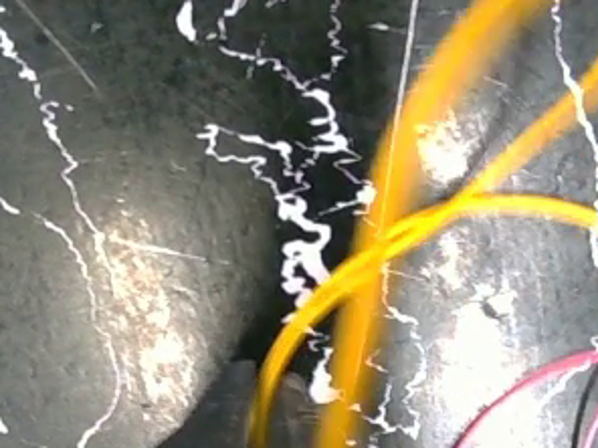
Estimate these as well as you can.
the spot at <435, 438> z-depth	6.0 in
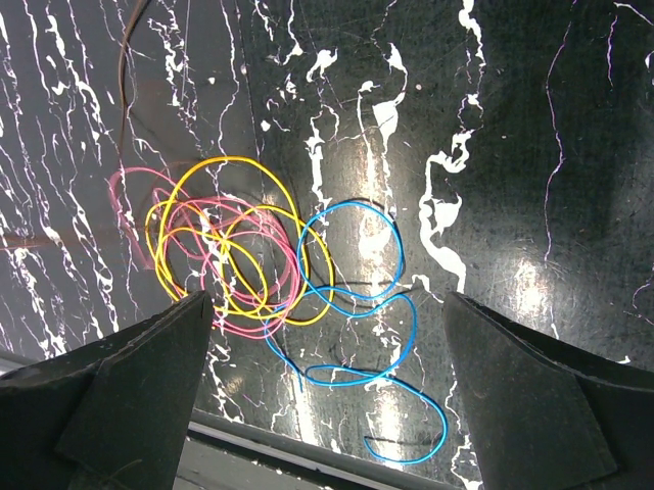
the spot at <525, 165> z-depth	7.7 in
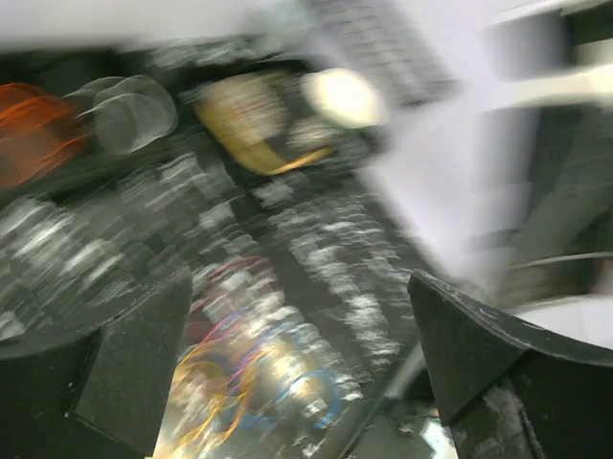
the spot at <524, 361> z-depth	2.8 in
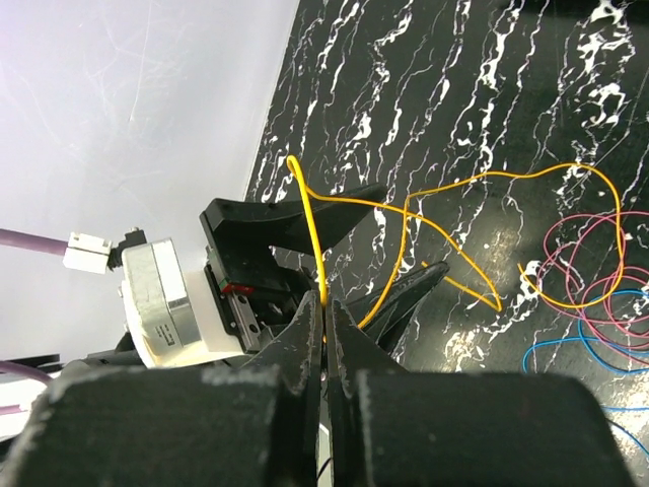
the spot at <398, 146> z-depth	21.9 in
